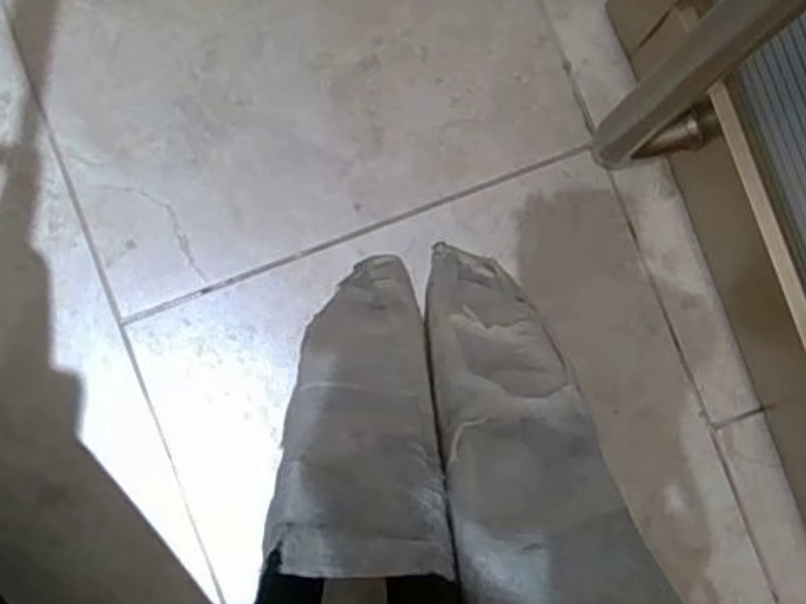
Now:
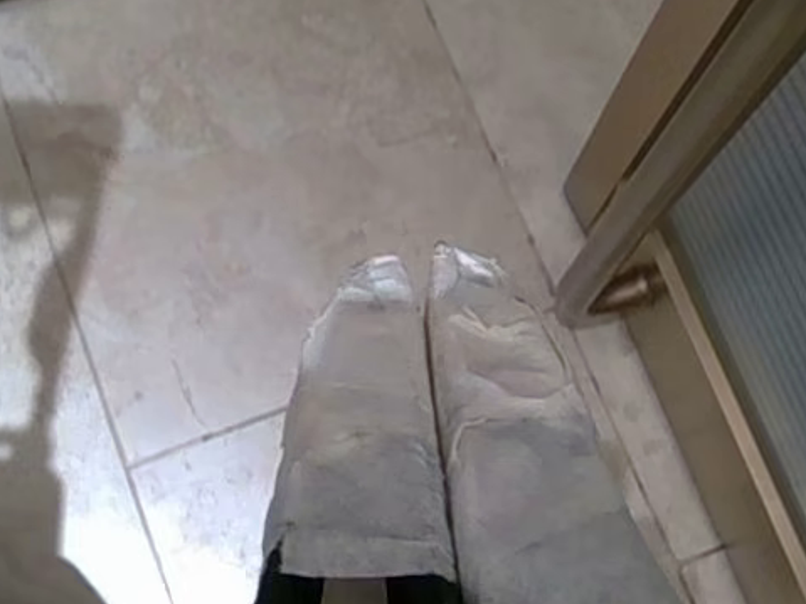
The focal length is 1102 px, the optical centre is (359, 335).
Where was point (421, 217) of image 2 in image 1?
[444, 39]
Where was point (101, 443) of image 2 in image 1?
[92, 296]
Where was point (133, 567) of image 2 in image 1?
[132, 430]
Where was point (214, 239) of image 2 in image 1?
[210, 67]
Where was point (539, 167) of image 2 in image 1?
out of view
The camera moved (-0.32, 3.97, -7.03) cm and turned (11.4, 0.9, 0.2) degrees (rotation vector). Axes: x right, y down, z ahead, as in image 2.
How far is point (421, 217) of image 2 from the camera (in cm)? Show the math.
Match in image 1: (444, 39)
Lens distortion: small
Corrected for the turn = (444, 39) rotated by (-11.4, -0.9, -0.2) degrees = (423, 265)
Disparity in y = 265 - 217 = 48 px
Pixels from centre = 265 - 335 = -70 px
Depth = (focal length * move down - pixels from centre * move ahead) / disparity = (1102 * 3.97 - (-70) * (-7.03)) / 48 = (4374.94 - 492.1) / 48 = 3882.84 / 48 = 80.9 cm
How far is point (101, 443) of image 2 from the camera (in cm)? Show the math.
Match in image 1: (92, 296)
Lens distortion: small
Corrected for the turn = (92, 296) rotated by (-11.4, -0.9, -0.2) degrees = (70, 518)
Disparity in y = 518 - 443 = 75 px
Pixels from centre = 518 - 335 = 183 px
Depth = (focal length * move down - pixels from centre * move ahead) / disparity = (1102 * 3.97 - 183 * (-7.03)) / 75 = (4374.94 - (-1286.49)) / 75 = 5661.43 / 75 = 75.5 cm
